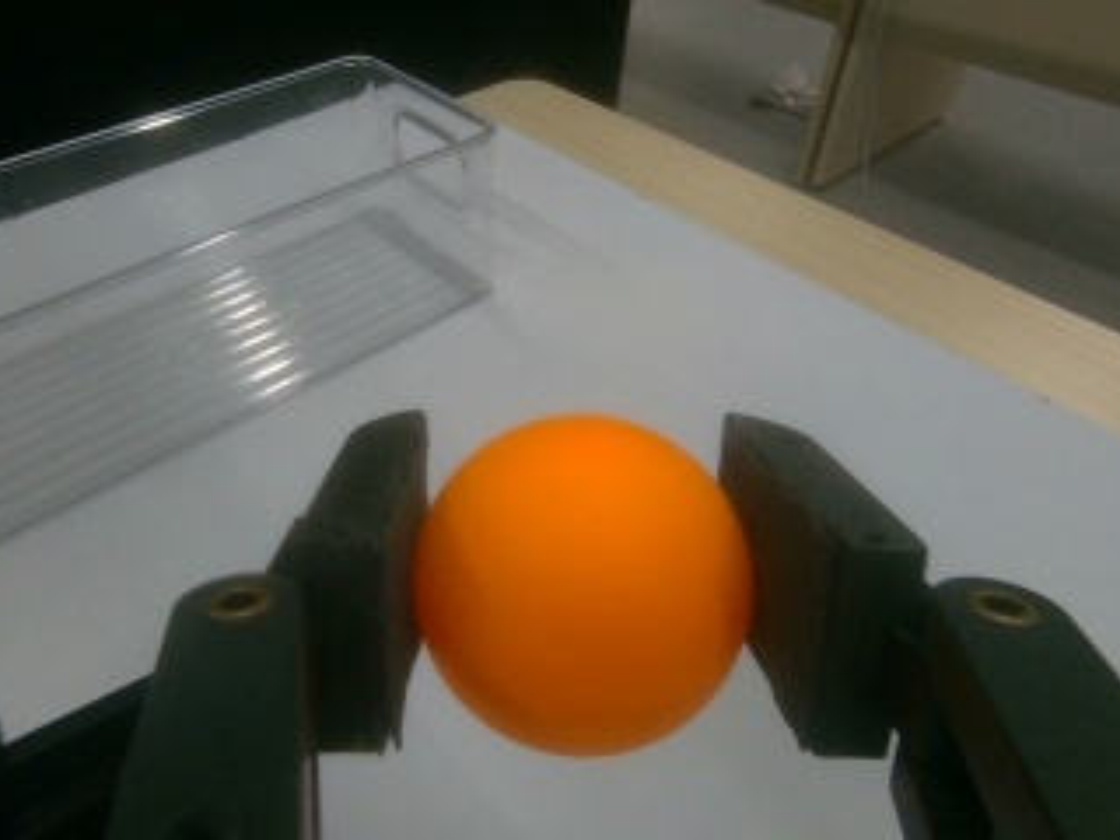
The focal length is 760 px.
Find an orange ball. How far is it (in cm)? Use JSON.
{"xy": [582, 554], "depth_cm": 7.4}
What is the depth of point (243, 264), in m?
0.243
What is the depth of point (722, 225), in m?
0.403
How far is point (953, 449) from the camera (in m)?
0.264
